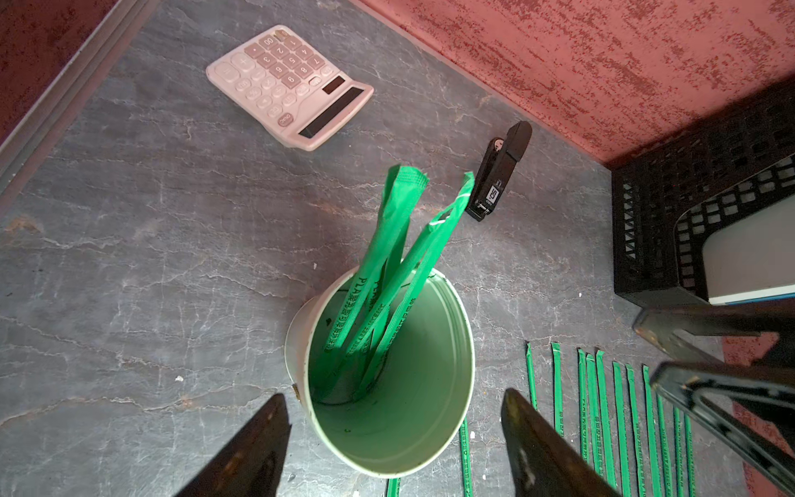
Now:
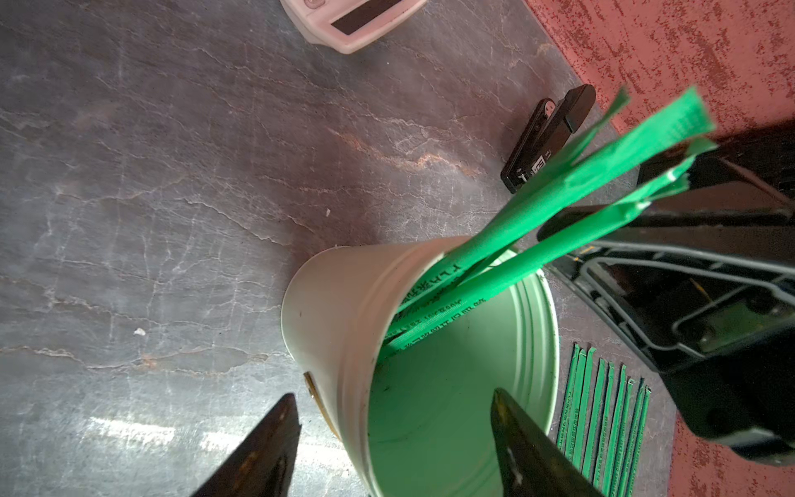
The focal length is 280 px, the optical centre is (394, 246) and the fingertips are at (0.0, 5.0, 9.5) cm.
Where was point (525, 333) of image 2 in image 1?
[453, 327]
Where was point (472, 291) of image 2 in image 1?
[385, 295]
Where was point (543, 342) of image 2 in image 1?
[462, 331]
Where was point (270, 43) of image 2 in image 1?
[259, 154]
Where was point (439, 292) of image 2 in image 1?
[371, 302]
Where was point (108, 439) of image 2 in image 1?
[159, 466]
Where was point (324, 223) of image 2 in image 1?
[313, 274]
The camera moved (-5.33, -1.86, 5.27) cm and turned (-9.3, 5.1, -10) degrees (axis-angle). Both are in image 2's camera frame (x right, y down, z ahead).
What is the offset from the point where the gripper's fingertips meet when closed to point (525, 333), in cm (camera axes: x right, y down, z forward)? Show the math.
In image 1: (453, 327)
Lens distortion: small
Without the rotation = (453, 327) rotated by (9.3, -5.1, 10) degrees = (416, 285)
Parallax in x = 416 - 525 = -109 px
Pixels from centre = 416 - 394 = 22 px
Depth = (focal length * move right - pixels from centre * move ahead) / parallax = (280 * (-5.33) - 22 * 5.27) / (-109) = (-1492.4 - 115.94) / (-109) = -1608.34 / (-109) = 14.8 cm
Right of the camera ≈ 6.9 cm
Down from the camera ≈ 4.3 cm
From the fingertips = (right, down, depth) - fingertips = (6.9, 4.3, 14.8) - (0.0, 5.0, 9.5) = (6.9, -0.7, 5.3) cm
Between the fingers? no
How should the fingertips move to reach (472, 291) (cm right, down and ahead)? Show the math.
In image 1: (385, 295)
Lens distortion: small
Without the rotation = (385, 295) rotated by (9.3, -5.1, 10) degrees = (356, 245)
Parallax in x = 356 - 472 = -116 px
Pixels from centre = 356 - 394 = -38 px
Depth = (focal length * move right - pixels from centre * move ahead) / parallax = (280 * (-5.33) - (-38) * 5.27) / (-116) = (-1492.4 - (-200.26)) / (-116) = -1292.14 / (-116) = 11.1 cm
Right of the camera = (x - centre x) * depth / focal length = (472 - 394) * 11.1 / 280 = 3.1 cm
Down from the camera = (y - centre y) * depth / focal length = (291 - 246) * 11.1 / 280 = 1.8 cm
From the fingertips = (right, down, depth) - fingertips = (3.1, 1.8, 11.1) - (0.0, 5.0, 9.5) = (3.1, -3.2, 1.6) cm
Between the fingers? no
